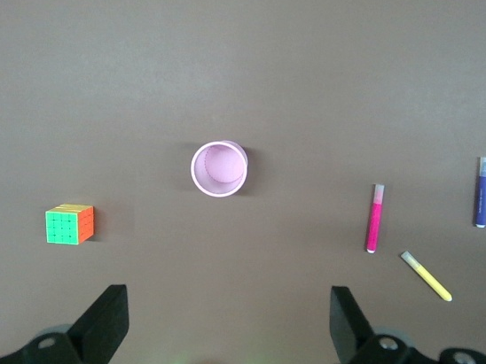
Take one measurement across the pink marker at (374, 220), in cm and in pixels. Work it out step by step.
Real size ≈ 13.2 cm
Endpoints: (370, 253), (380, 184)
Size in the image = √((380 − 370)² + (253 − 184)²) = 70 px
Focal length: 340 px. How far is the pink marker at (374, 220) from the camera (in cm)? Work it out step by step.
Distance = focal length × real size / size in the image = 340 × 13.2 / 70 = 64.1 cm
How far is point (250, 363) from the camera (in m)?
0.712
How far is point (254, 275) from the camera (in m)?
0.681
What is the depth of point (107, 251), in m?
0.686
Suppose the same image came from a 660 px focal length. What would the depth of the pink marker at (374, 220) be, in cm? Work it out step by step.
Distance = focal length × real size / size in the image = 660 × 13.2 / 70 = 124.5 cm
